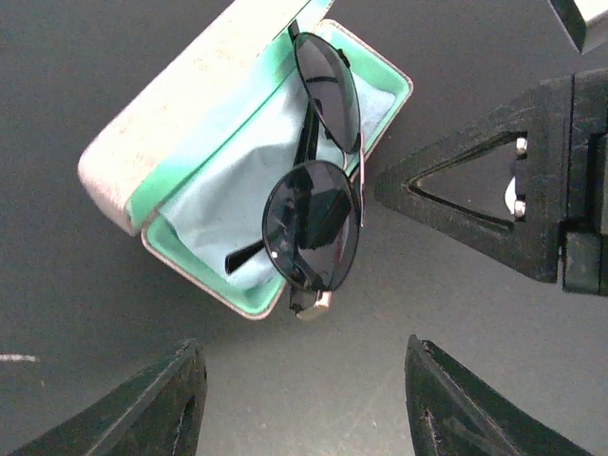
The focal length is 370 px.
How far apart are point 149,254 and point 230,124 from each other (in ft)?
0.236

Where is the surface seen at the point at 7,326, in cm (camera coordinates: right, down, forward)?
(-12.3, 3.9, 15.2)

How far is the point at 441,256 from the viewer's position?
0.700 ft

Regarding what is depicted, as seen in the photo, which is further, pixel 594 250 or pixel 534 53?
pixel 534 53

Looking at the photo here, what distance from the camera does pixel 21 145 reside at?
17.0 centimetres

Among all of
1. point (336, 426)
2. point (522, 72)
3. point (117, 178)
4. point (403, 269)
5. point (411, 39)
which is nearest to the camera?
point (117, 178)

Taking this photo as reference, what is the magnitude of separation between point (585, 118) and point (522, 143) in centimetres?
1.9

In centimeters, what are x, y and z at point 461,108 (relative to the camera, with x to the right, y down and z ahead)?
(10.2, -8.0, 24.3)

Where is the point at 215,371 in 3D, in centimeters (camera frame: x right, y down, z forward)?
(-4.1, 6.4, 16.9)

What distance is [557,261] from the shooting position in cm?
11.9

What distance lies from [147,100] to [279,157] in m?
0.097

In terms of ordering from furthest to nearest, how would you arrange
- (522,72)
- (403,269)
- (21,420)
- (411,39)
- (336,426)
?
(522,72) → (411,39) → (403,269) → (336,426) → (21,420)

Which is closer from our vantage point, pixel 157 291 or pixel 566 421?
pixel 157 291

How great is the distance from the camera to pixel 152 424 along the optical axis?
6.5 cm

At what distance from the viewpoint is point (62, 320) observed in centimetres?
15.8

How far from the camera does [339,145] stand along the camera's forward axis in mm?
177

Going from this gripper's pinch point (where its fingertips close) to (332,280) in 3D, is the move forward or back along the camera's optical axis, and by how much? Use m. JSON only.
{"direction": "forward", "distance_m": 0.054}

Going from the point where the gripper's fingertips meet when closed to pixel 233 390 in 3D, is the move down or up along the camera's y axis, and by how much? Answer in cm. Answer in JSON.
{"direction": "down", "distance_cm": 4.0}

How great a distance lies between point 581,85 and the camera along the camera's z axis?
11.0 centimetres

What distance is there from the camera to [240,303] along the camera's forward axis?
16.5cm

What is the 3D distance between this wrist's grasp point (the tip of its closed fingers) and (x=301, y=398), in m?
0.093

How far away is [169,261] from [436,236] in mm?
146

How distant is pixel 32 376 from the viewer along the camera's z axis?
15.1 cm

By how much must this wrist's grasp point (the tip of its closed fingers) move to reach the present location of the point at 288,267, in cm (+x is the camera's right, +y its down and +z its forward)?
(-0.7, -1.9, 4.9)

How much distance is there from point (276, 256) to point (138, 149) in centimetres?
6.5

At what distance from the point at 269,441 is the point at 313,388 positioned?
0.030 metres
